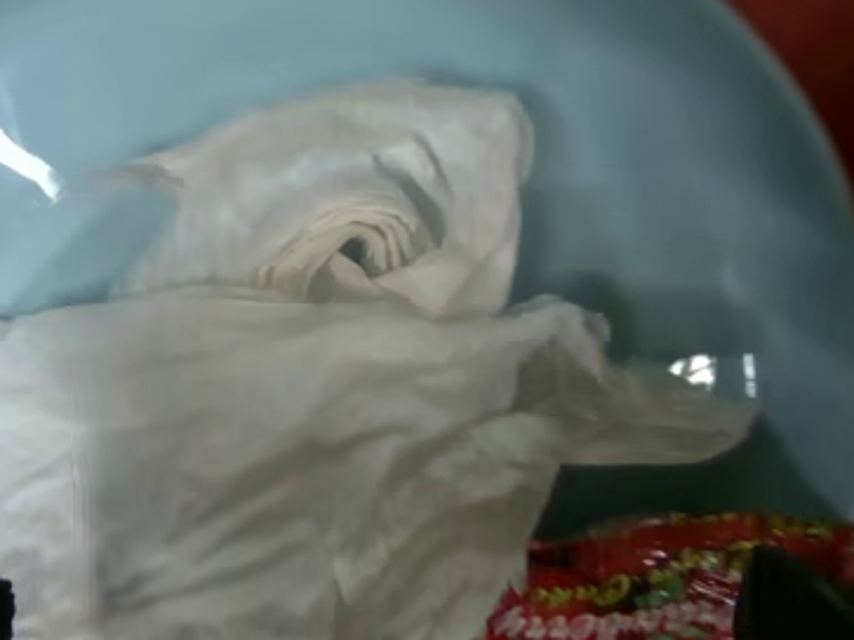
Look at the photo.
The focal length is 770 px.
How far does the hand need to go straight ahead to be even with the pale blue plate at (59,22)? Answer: 3.7 cm.
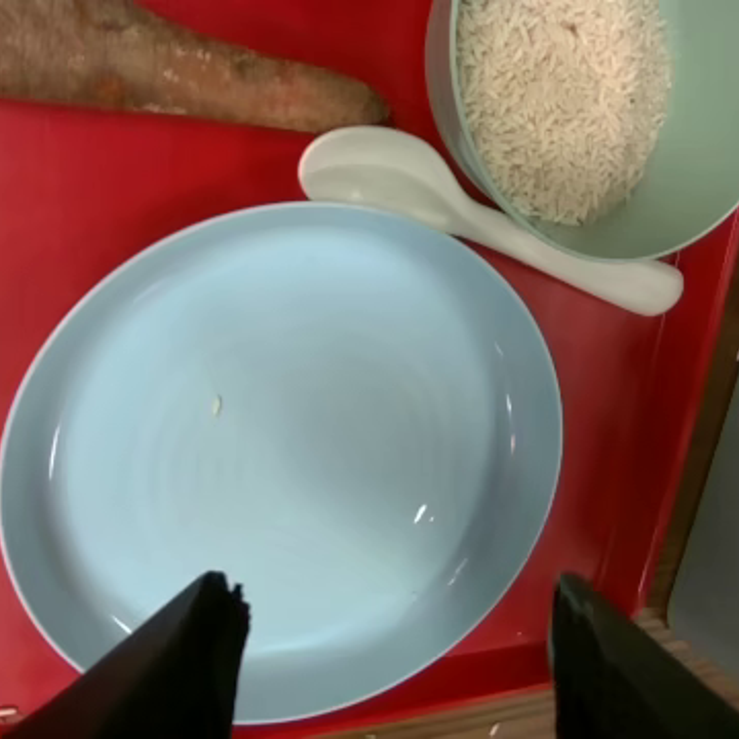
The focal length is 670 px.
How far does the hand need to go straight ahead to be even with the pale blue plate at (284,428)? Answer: 12.3 cm.
